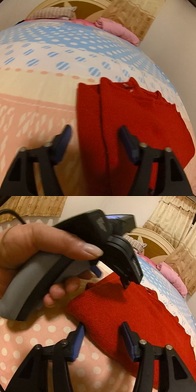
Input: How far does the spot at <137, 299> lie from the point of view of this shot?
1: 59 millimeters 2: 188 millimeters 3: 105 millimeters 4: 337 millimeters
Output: 2
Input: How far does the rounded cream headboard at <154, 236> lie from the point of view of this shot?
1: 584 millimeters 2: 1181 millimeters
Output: 2
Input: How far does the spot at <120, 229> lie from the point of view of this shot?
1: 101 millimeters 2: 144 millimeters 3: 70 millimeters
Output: 1
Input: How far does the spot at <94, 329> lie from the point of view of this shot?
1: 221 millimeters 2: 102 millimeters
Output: 2
